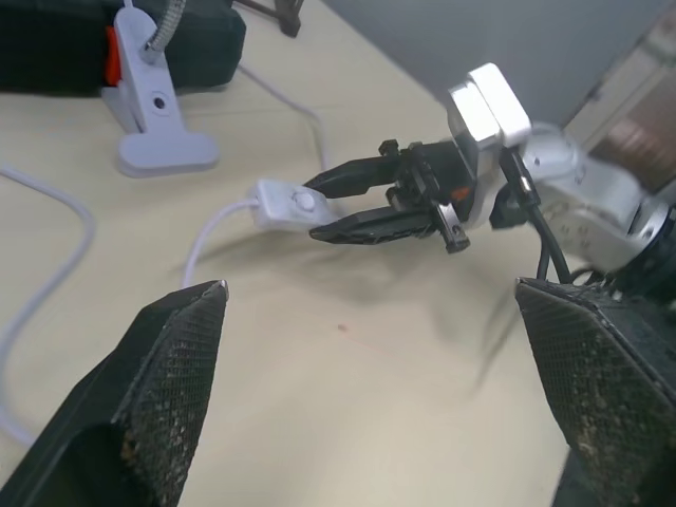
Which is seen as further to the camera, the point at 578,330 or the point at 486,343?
the point at 486,343

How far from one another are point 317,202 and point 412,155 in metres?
0.072

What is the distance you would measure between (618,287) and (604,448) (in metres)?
0.281

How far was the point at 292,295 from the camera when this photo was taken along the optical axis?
10.75 inches

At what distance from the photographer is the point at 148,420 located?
6.1 cm

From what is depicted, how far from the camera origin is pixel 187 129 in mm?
331

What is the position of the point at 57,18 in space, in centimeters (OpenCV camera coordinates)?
(-17.6, -15.0, 25.9)

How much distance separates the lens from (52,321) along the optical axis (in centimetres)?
20.0

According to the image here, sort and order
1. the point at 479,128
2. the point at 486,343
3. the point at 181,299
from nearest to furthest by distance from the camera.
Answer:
the point at 181,299
the point at 479,128
the point at 486,343

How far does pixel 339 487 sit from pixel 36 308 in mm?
174

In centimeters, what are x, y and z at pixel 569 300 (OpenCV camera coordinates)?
(4.5, 0.9, 7.9)

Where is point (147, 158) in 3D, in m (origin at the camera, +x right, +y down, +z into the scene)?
(-0.129, -0.066, 0.282)

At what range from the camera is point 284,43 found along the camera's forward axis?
1.676 ft

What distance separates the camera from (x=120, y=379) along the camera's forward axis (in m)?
0.061

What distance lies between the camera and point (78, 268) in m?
0.223

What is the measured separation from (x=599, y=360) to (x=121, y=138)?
1.061ft

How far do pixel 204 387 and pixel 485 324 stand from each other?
11.53 inches

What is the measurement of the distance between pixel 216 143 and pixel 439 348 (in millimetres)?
236

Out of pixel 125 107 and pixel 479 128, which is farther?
pixel 125 107

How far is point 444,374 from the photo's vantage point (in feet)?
0.935

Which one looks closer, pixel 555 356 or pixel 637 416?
pixel 637 416

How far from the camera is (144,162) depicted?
0.280 meters

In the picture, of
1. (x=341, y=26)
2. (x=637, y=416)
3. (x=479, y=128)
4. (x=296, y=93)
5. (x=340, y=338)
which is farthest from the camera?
(x=341, y=26)
